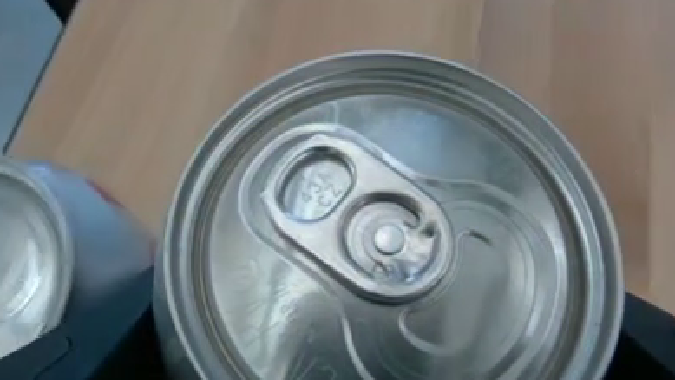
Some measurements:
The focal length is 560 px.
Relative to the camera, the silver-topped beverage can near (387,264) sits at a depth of 6.6 centimeters.
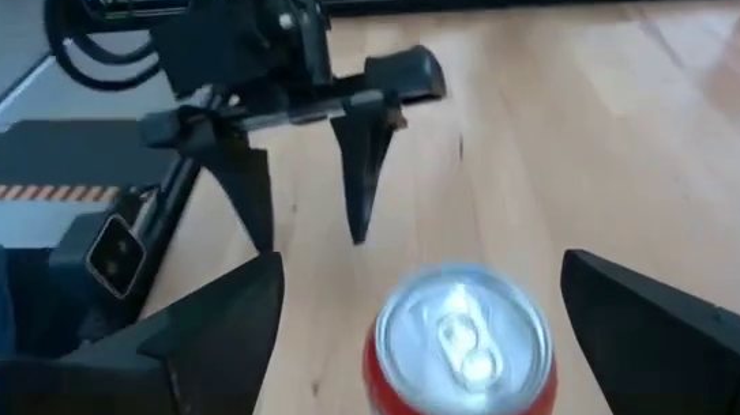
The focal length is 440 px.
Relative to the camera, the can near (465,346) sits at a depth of 14.5 centimeters.
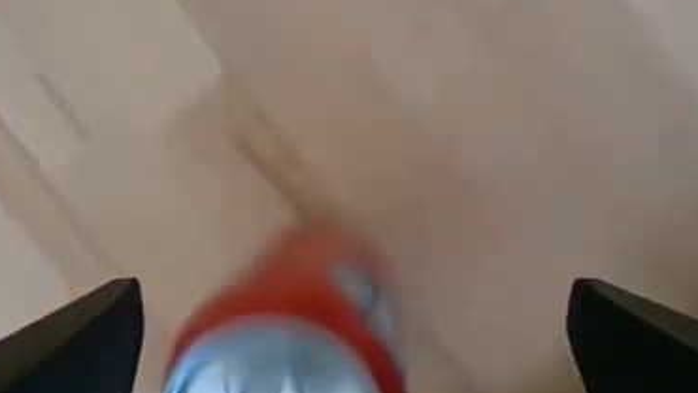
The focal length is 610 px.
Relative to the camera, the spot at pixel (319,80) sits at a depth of 26.5 centimeters.
